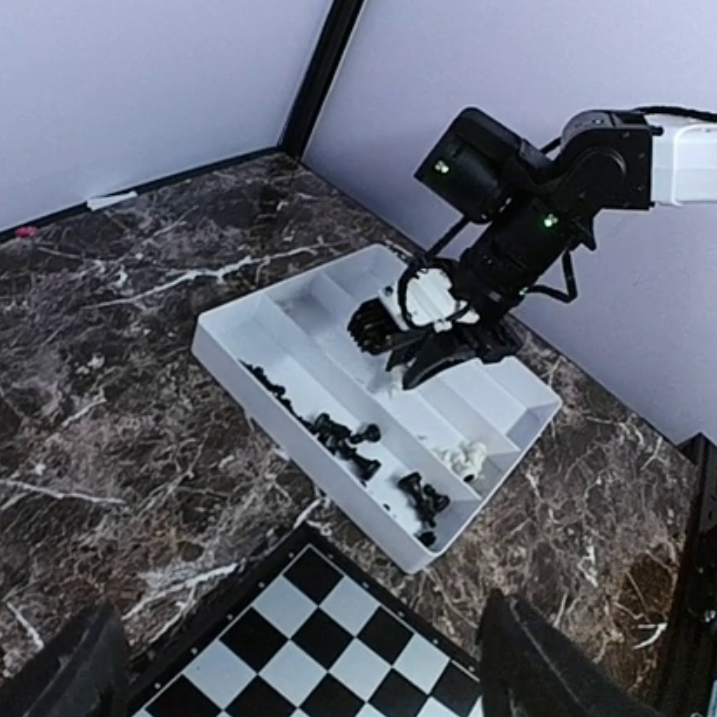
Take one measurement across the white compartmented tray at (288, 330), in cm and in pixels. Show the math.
True size ≈ 26.6 cm
Edge pixels: (279, 283), (490, 494)
Size in the image = sqrt((490 - 279)^2 + (494 - 283)^2) = 298 px
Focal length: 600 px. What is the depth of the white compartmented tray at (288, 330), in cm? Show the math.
Depth = focal length * true size / size in the image = 600 * 26.6 / 298 = 53.6 cm
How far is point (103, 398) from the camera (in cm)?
43.8
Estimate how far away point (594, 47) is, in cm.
59.0
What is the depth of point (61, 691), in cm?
6.4
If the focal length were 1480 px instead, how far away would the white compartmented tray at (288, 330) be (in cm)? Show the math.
Depth = focal length * true size / size in the image = 1480 * 26.6 / 298 = 132.1 cm
